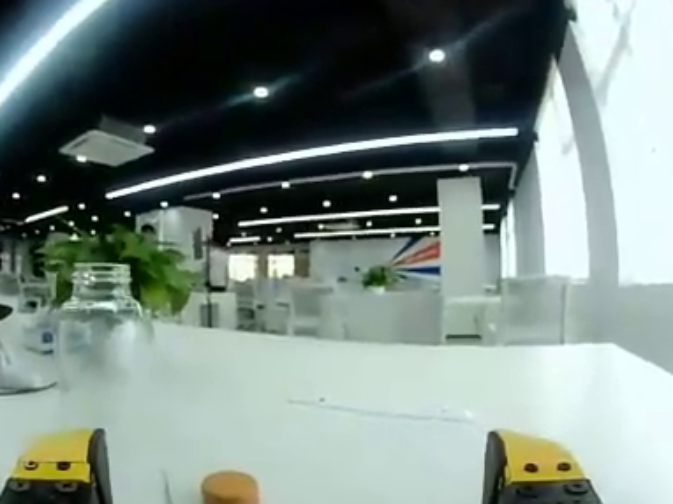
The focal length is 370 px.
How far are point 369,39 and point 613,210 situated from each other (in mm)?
2164

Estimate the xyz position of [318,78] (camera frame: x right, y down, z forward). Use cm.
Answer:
(-14.0, -157.6, 313.8)

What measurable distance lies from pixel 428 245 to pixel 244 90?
10.582 feet

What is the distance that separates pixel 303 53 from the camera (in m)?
2.785

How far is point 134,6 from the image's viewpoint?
6.391 ft

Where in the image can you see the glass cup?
[101, 307]

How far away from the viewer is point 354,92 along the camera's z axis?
3370mm

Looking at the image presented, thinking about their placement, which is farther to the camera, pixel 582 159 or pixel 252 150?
pixel 252 150

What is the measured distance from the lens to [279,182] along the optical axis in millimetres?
5028

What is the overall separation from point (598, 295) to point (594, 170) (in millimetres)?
816

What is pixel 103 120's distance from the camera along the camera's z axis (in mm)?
3263

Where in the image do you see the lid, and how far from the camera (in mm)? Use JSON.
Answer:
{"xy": [231, 492], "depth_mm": 248}

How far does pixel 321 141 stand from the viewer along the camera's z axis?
169.18 inches

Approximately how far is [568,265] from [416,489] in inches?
119.57

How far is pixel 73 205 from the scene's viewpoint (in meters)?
4.741

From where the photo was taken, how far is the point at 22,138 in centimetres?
317.9

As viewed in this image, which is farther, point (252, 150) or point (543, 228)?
point (252, 150)

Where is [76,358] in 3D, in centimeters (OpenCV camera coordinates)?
(-14.3, 6.0, 16.5)

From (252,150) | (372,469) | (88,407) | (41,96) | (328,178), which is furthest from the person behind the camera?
(328,178)
